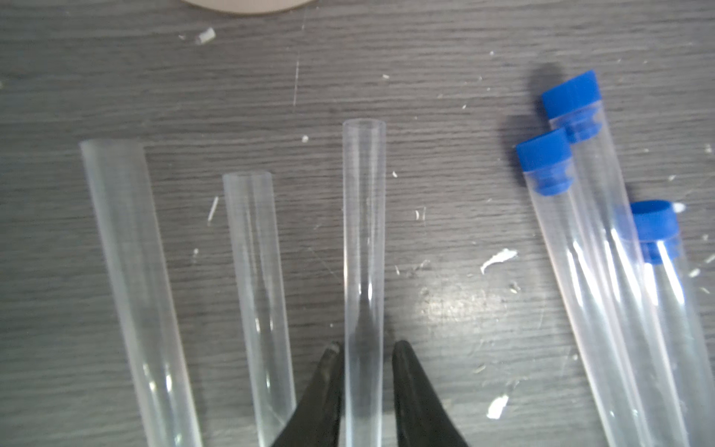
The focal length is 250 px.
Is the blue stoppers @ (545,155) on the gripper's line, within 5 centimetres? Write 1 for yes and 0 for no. 0
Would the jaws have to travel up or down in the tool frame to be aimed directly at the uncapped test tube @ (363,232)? up
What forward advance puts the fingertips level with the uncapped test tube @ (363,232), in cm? 2.2
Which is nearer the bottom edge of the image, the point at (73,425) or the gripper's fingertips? the point at (73,425)
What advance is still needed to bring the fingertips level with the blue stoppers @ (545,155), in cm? 2.5
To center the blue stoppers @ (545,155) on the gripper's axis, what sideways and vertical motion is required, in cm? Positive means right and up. [6.5, 6.7]
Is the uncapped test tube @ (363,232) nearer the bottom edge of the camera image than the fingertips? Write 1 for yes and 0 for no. 0
